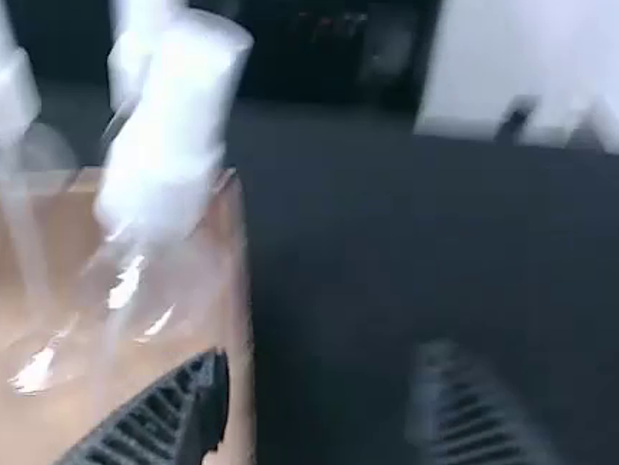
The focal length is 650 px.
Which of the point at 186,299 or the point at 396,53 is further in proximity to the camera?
the point at 396,53

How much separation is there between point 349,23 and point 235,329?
5.198 feet

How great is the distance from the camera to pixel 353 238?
1.056 ft

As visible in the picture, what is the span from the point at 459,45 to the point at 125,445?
5.808 feet

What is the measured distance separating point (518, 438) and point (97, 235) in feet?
0.736

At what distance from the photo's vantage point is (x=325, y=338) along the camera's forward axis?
0.270 m

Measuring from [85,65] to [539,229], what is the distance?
1.770 ft

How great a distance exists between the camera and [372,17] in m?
1.704

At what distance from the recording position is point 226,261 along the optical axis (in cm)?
24.2

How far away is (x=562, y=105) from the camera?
138.2 cm

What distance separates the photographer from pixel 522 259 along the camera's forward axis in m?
0.319

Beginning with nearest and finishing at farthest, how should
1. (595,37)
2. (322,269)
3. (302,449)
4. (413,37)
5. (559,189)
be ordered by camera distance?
(302,449) → (322,269) → (559,189) → (595,37) → (413,37)

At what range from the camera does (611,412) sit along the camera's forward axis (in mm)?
249

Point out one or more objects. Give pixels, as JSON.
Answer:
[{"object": "corner bottle", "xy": [149, 189]}]

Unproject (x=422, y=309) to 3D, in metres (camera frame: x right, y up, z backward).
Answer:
(0.050, -0.034, -0.286)

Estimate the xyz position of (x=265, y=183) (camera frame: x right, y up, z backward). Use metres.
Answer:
(-0.024, 0.027, -0.355)

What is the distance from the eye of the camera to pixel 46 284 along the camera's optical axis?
10.97 inches
